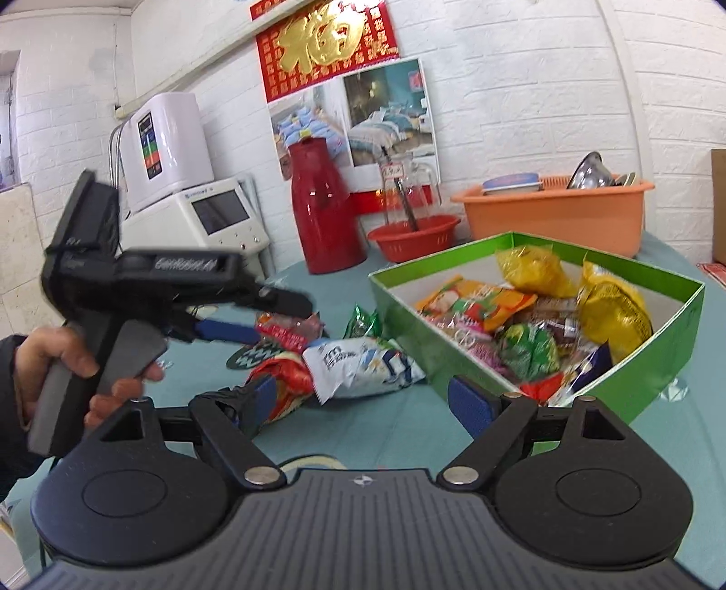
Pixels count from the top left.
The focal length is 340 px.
1. Guess how far pixel <173, 305> is from the lens. Use centimeters. Tell me briefly.
About 18.8 cm.
2. Guess how far pixel <303, 294> is from the lens. Use centimeters. Tell me briefly.
About 20.9 cm.
3. Guess how far pixel <533, 55> is from the lens. Use centimeters. Tell me briefly.
About 49.0 cm.
4. Guess how far pixel <588, 167> is from the lens. Use centimeters. Tell me briefly.
About 36.5 cm.
5. Guess how far pixel <505, 171> is from the lens. Use centimeters. Tell me briefly.
About 62.3 cm.
